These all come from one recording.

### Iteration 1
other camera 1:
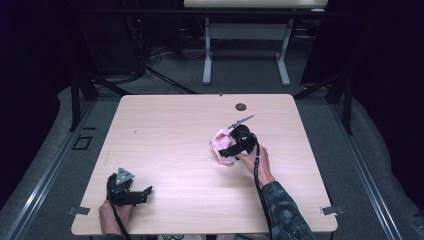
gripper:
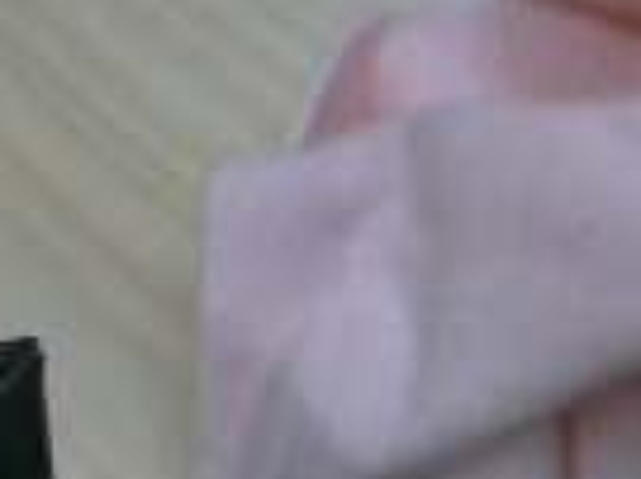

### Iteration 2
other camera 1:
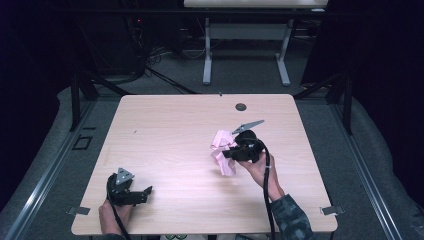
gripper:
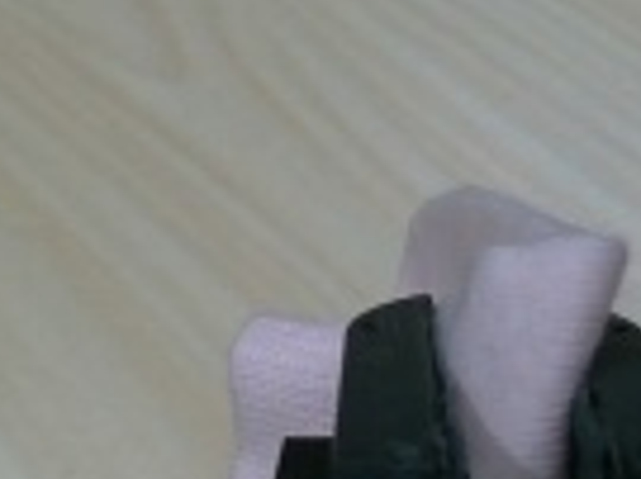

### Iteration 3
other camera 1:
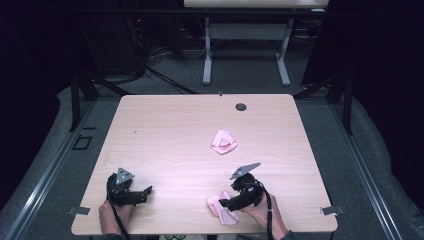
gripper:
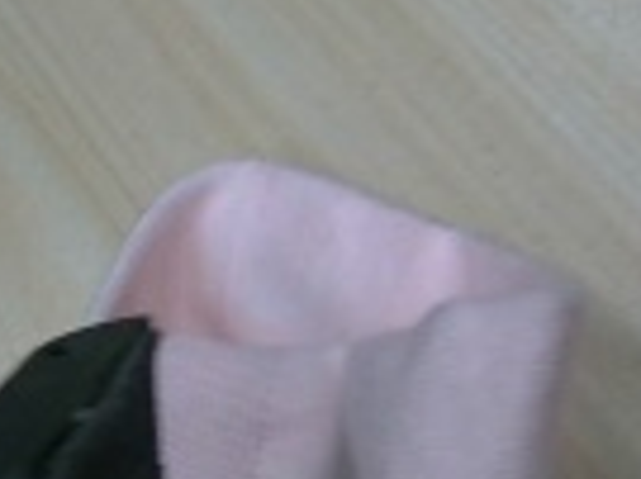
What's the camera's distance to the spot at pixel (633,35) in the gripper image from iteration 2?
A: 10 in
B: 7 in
A: 10 in
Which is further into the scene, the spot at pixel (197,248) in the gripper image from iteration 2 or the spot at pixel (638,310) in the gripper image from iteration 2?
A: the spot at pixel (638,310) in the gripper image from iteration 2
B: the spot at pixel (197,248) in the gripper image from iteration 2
B: the spot at pixel (197,248) in the gripper image from iteration 2
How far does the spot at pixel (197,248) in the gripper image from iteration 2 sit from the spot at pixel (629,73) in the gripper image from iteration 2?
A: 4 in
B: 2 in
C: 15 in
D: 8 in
A: 4 in
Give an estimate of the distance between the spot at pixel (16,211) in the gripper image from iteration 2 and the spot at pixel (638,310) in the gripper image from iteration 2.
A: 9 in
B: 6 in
B: 6 in
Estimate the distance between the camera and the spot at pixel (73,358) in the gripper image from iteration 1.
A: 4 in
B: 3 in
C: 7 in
C: 7 in
